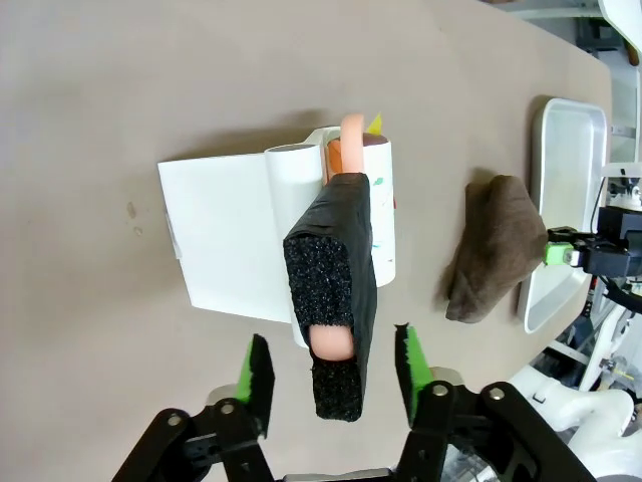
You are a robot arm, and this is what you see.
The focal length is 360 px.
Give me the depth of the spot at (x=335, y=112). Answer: Approximately 0.261 m.
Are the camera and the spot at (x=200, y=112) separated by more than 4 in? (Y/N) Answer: Y.
